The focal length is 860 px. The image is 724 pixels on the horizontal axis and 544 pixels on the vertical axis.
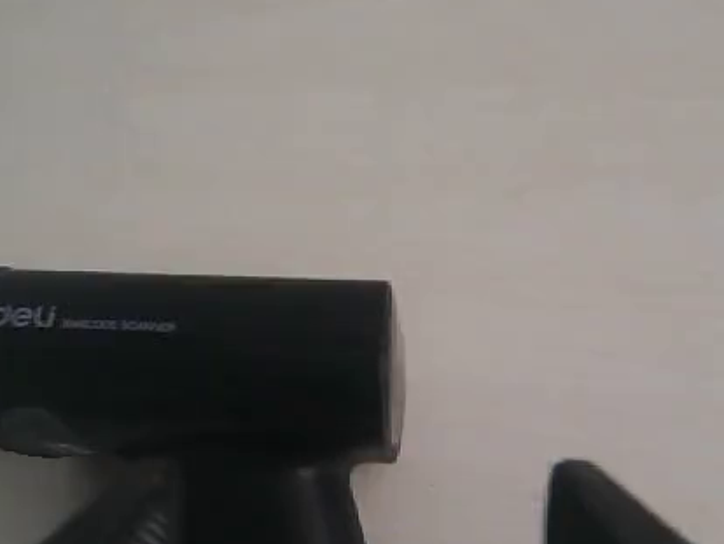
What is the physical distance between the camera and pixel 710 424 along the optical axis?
0.220 m

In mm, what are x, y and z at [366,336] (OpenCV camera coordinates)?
(1, 13, 173)

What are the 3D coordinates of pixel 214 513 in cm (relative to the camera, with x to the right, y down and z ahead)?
(-3.1, 5.0, 17.8)

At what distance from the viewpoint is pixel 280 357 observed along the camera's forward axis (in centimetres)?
17.3

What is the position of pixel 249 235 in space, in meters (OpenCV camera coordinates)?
(-0.034, -0.011, 0.260)

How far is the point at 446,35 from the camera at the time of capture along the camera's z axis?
0.929ft

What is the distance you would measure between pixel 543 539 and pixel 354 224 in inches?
6.15

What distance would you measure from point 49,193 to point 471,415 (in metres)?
0.150

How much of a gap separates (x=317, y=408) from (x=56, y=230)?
136 millimetres

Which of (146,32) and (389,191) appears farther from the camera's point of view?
(146,32)

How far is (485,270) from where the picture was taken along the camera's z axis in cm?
24.6

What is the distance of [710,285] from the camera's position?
23.5 cm

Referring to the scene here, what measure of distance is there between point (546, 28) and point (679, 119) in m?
0.052

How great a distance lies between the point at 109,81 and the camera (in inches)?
11.49

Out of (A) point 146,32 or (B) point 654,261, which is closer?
(B) point 654,261

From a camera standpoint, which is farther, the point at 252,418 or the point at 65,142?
the point at 65,142

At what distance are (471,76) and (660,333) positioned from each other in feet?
0.330

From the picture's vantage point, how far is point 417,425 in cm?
22.8

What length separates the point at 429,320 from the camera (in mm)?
241

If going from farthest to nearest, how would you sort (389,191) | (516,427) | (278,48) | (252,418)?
(278,48), (389,191), (516,427), (252,418)

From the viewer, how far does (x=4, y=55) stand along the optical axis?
30.2 cm

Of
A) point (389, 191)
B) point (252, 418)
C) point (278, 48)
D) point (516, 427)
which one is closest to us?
point (252, 418)

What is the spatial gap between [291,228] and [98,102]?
0.084 meters
